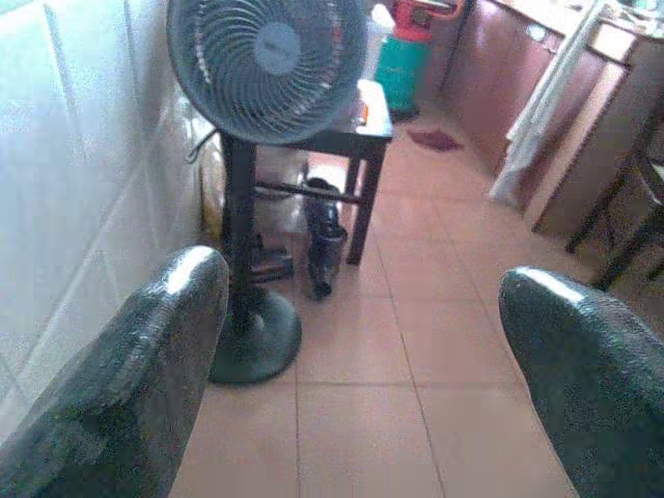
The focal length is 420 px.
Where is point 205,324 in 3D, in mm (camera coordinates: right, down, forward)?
(-27, 16, 88)

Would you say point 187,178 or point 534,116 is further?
point 534,116

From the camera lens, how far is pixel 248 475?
0.783m

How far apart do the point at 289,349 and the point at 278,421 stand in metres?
0.157

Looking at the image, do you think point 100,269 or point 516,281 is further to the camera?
point 100,269

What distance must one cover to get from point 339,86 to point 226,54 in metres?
0.148

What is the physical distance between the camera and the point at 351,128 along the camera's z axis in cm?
94.7

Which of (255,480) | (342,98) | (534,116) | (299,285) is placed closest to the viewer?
(342,98)

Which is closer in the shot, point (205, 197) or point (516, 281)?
point (516, 281)

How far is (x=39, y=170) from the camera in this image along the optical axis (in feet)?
1.083

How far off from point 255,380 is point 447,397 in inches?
16.97

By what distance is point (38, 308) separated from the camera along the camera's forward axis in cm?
34.5

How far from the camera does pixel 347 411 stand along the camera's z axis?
89.2 cm

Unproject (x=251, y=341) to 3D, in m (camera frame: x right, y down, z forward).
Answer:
(-0.189, 0.207, 0.935)

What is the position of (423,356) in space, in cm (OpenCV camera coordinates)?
(21.2, 26.2, 102.3)

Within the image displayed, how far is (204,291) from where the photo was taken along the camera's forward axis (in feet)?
0.285

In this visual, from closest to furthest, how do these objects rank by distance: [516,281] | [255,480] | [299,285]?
1. [516,281]
2. [255,480]
3. [299,285]

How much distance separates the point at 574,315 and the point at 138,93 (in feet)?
1.961

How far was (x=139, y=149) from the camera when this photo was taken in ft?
1.856

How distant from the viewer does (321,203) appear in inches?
45.17

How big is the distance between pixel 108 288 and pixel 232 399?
46.6 centimetres

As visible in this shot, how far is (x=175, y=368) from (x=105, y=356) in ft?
0.043

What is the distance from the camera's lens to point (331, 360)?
0.970 m
